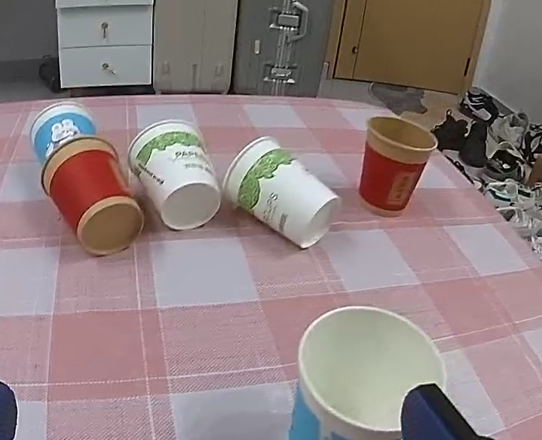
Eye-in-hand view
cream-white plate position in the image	can't see any cream-white plate
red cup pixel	394,173
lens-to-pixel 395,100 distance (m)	2.356
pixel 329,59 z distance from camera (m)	2.391
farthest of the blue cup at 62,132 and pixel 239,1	pixel 239,1
